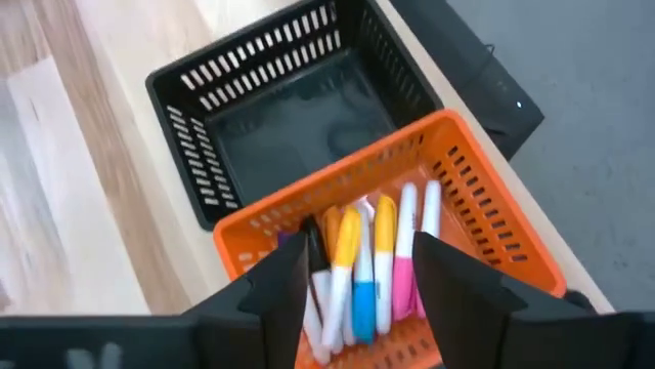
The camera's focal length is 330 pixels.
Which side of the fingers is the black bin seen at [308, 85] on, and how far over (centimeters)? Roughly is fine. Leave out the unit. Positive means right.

-3

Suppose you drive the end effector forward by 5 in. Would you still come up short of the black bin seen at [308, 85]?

Yep

